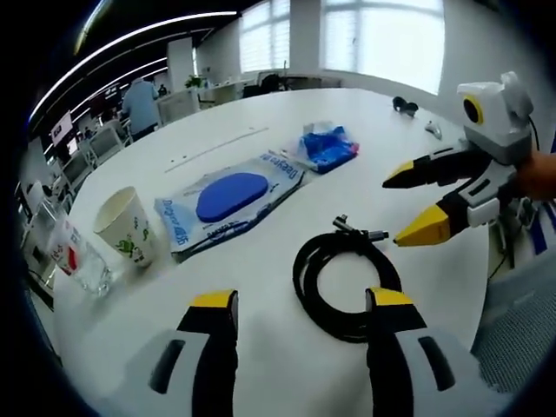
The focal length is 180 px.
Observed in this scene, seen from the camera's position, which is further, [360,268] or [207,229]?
[207,229]

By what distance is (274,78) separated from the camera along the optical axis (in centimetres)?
200.4

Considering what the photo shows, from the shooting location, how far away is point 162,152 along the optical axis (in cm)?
41.0

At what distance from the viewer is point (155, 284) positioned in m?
0.153

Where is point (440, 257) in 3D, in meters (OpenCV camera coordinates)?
(0.182, 0.055, 0.176)

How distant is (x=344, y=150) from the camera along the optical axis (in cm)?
33.3

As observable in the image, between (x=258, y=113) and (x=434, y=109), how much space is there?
2.013 m

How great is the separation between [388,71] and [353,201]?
235.3 cm

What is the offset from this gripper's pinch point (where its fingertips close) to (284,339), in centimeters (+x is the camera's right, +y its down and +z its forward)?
(-0.7, 5.4, 0.4)

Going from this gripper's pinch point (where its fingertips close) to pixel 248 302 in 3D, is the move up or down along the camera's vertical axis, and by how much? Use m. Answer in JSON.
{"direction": "down", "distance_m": 0.031}

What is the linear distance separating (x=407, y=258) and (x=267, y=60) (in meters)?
3.986

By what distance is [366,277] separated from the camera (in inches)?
6.62

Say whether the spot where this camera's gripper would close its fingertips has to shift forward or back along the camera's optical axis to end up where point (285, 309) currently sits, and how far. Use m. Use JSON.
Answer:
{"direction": "forward", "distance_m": 0.023}

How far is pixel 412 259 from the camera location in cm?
17.9

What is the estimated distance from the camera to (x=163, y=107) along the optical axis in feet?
4.288

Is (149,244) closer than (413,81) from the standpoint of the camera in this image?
Yes

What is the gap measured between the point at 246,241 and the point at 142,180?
0.335m

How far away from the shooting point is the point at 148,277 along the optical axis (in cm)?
15.8

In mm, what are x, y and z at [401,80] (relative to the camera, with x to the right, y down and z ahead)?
(1240, -1573, 1461)

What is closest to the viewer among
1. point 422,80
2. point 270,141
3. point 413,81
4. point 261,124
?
point 270,141

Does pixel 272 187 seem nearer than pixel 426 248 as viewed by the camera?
No

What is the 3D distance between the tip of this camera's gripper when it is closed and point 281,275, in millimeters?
50

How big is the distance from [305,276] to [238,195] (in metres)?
0.145

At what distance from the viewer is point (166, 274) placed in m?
0.165

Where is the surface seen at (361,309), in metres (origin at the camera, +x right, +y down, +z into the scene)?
(0.060, 0.087, 0.145)

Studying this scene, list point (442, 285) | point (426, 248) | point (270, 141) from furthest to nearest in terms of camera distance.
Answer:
point (270, 141), point (426, 248), point (442, 285)

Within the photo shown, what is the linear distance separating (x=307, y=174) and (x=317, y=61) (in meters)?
2.814
